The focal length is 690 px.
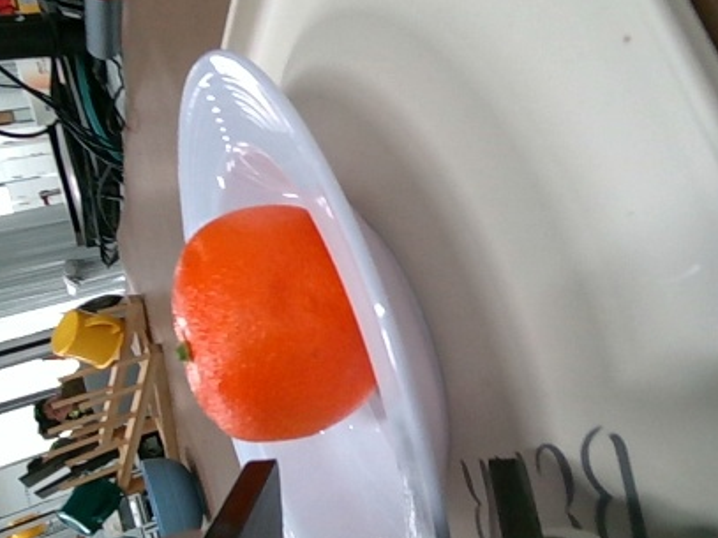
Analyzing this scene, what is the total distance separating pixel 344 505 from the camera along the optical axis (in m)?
0.273

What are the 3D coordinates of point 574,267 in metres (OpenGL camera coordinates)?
(0.044, 0.000, -0.136)

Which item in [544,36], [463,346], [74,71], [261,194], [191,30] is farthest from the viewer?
[74,71]

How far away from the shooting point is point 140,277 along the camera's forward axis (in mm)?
942

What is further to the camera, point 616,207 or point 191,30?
point 191,30

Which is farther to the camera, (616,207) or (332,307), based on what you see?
(332,307)

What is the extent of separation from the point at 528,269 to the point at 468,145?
33mm

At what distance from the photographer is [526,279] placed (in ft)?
0.497

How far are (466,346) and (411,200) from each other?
4.3 centimetres

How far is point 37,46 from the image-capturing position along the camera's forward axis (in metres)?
0.830

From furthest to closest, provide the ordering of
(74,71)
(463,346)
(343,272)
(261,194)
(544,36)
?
(74,71) > (261,194) > (463,346) > (343,272) > (544,36)

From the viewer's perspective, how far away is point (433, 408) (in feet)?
0.614

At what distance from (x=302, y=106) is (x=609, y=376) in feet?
0.521

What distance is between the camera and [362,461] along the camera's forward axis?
0.262 meters

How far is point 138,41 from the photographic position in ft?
1.805

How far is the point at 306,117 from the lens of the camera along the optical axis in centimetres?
25.0

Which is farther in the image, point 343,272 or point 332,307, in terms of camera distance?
point 332,307

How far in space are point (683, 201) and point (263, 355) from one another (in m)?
0.119

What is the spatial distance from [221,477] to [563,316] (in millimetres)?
639

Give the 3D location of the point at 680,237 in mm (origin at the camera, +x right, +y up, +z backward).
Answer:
(54, 5, -109)

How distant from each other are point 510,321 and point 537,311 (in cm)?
1.2

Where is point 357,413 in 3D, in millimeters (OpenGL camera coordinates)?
(0, -54, -261)

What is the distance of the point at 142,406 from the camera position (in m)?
0.978
